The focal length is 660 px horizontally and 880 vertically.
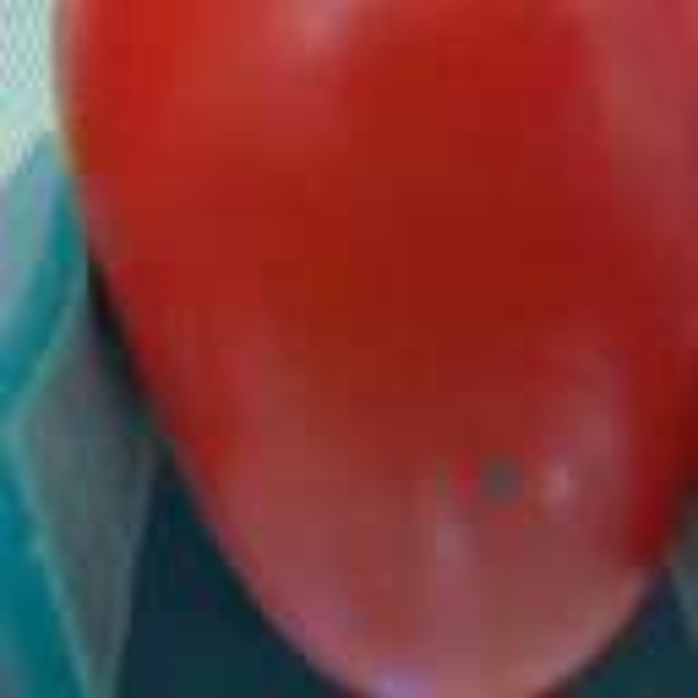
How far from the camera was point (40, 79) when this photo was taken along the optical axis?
0.134 meters

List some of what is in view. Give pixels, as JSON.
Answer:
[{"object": "red tomato", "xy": [384, 329]}]
